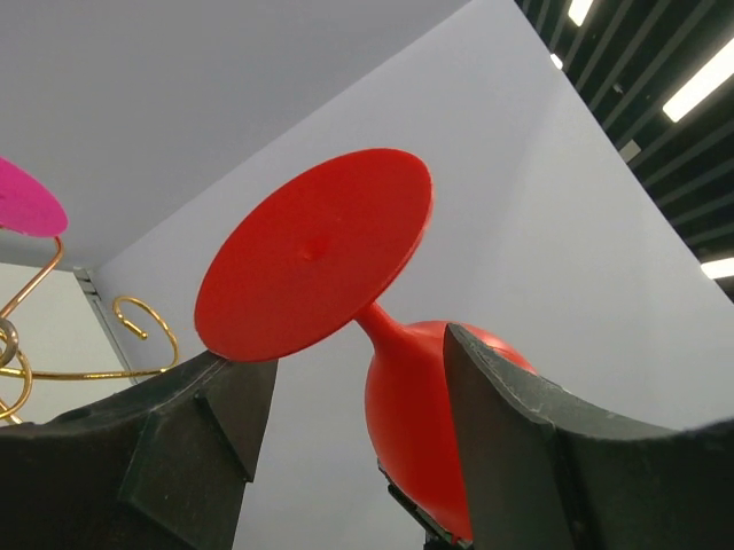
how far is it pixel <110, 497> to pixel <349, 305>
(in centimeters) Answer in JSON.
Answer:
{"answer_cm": 5.8}
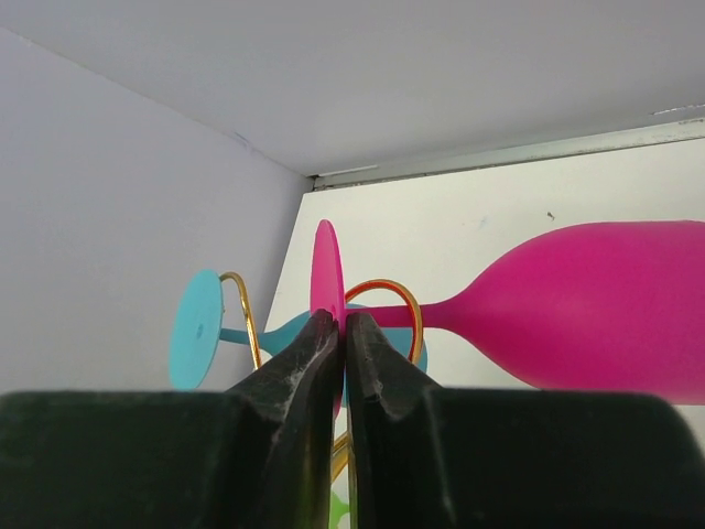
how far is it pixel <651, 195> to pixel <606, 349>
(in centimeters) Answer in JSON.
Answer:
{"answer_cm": 34.3}
